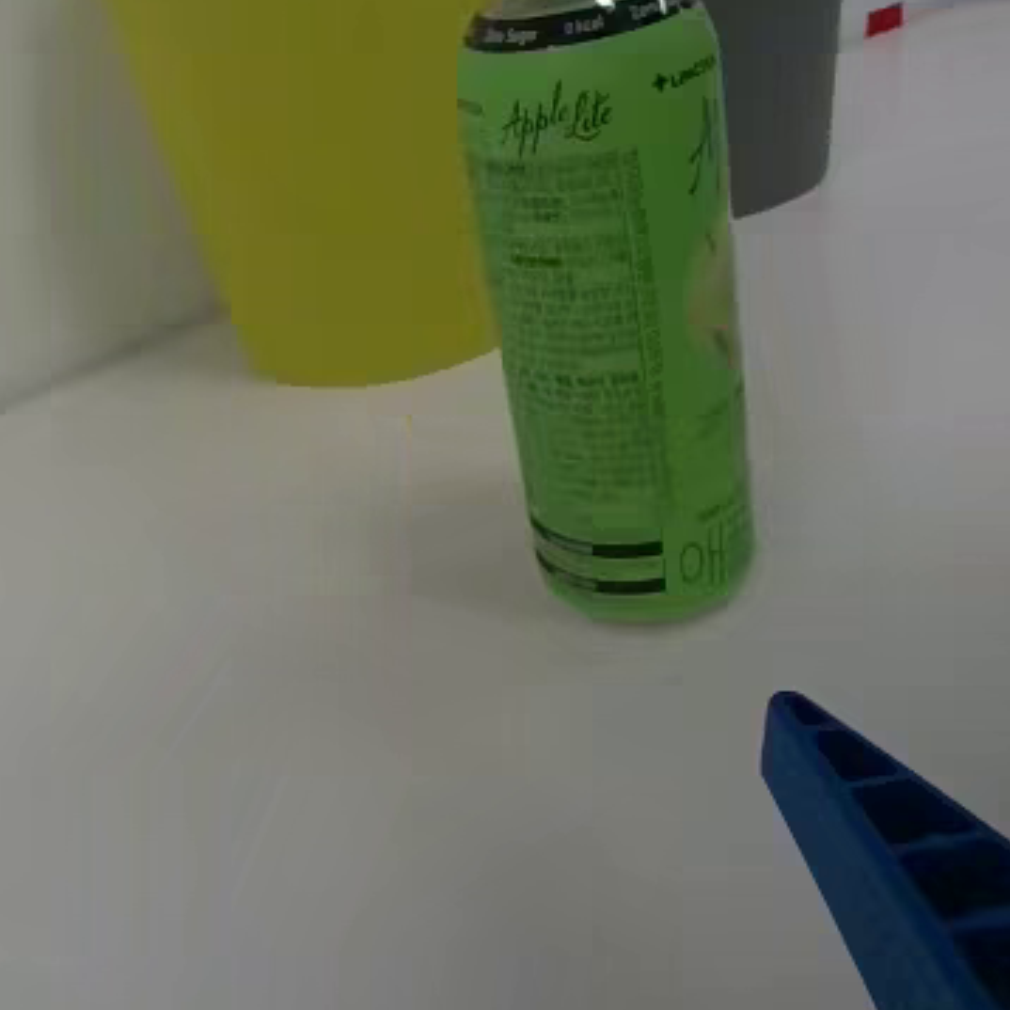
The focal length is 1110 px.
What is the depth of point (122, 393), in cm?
54.7
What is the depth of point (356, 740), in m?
0.298
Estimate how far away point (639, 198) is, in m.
0.254
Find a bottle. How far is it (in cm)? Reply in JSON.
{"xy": [593, 111], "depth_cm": 24.5}
